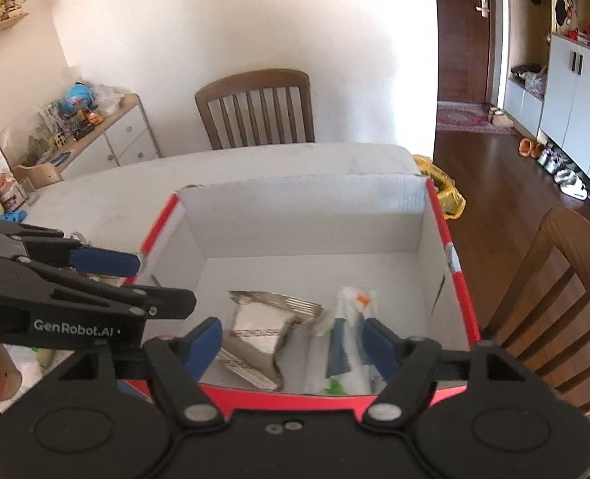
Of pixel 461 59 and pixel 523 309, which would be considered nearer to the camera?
pixel 523 309

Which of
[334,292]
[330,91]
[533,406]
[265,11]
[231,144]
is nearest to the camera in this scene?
[533,406]

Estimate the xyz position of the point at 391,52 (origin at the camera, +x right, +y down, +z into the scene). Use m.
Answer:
(0.375, -0.740, 1.020)

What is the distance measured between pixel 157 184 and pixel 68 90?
1092mm

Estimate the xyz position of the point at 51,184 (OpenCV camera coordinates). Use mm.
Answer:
(-809, -193, 792)

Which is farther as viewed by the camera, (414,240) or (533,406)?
(414,240)

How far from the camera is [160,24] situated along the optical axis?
975 millimetres

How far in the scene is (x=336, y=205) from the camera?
333mm

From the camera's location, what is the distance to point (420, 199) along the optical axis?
12.09 inches

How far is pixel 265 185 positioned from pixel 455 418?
0.985 feet

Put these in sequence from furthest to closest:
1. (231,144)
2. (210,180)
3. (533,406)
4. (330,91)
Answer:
(231,144), (330,91), (210,180), (533,406)

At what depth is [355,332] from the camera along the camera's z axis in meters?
0.241

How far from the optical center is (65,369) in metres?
0.062

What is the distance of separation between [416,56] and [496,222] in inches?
37.61

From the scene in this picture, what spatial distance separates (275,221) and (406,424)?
0.314 m

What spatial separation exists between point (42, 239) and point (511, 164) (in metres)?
2.432

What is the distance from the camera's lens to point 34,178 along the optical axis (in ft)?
2.522

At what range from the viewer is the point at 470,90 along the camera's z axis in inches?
94.89

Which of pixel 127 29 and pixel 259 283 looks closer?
pixel 259 283

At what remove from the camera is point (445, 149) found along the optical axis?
199.0cm

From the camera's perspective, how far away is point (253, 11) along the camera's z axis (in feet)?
3.111

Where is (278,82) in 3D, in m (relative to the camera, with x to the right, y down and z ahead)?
(-0.062, -0.596, 1.077)

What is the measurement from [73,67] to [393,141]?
1599 millimetres
